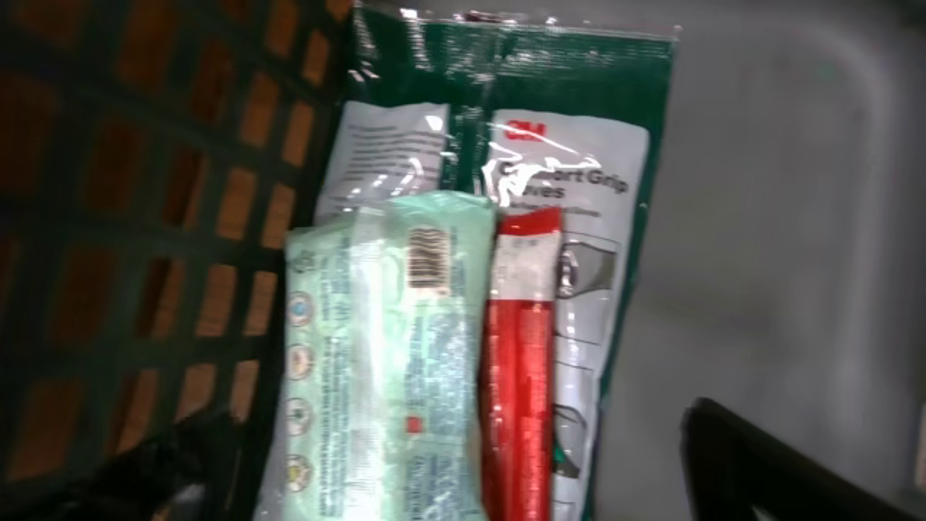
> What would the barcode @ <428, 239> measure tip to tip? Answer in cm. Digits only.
2.2
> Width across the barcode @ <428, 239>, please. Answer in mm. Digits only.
14
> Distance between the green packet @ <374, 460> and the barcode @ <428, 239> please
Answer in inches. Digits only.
3.1
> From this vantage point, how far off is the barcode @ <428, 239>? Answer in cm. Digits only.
16.7
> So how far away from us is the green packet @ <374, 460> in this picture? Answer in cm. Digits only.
15.9
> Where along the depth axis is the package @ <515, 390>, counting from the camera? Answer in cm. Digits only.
16.2
